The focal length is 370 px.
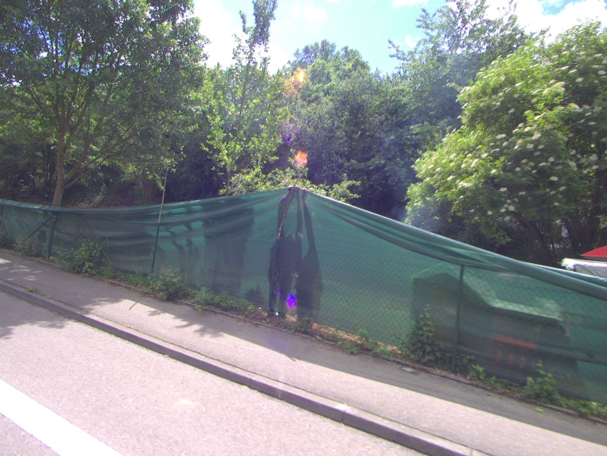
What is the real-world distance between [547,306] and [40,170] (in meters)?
35.2

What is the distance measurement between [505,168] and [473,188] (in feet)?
2.89

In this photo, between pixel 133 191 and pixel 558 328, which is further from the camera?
pixel 133 191

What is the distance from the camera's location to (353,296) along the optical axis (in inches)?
208

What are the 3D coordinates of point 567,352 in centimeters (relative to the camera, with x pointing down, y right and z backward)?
(131, 286, -422)

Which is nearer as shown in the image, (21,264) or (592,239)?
(21,264)

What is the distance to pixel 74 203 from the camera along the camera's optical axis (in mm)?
28527

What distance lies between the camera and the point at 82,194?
97.5 ft

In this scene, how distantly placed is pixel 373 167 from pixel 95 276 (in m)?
13.1

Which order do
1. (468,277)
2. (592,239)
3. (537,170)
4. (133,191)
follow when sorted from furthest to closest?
(133,191) > (592,239) > (537,170) > (468,277)

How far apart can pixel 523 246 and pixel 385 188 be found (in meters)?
8.83

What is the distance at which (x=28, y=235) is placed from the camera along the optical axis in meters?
9.83

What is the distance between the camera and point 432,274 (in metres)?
4.97

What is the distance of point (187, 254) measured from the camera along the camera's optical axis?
7.05 m

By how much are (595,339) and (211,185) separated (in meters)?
25.3

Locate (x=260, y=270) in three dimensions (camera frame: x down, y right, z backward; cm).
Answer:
(68, -72, -614)

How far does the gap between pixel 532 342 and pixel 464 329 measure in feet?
2.27

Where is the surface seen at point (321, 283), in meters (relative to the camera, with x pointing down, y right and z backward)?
(0.80, 0.27, -5.58)

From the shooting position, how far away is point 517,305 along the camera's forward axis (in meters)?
4.55

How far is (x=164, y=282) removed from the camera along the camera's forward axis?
270 inches

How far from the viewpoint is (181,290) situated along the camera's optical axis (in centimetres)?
662

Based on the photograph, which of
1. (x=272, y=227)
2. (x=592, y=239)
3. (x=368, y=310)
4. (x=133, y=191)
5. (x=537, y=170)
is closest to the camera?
(x=368, y=310)

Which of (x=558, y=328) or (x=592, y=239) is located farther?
(x=592, y=239)
